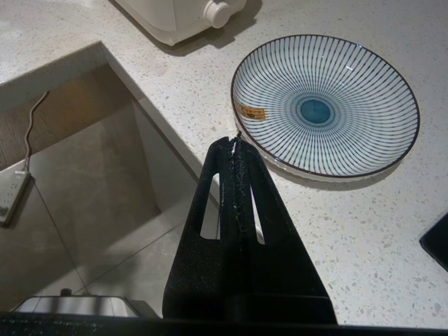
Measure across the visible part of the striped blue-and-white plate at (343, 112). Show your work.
Physical span ≈ 18.5 cm
Opposite edges: (231, 85), (418, 131)
Apparent span = √((418 - 231)² + (131 - 85)²) = 193 px
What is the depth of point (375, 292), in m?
0.251
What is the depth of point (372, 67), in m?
0.339
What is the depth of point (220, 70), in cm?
37.0
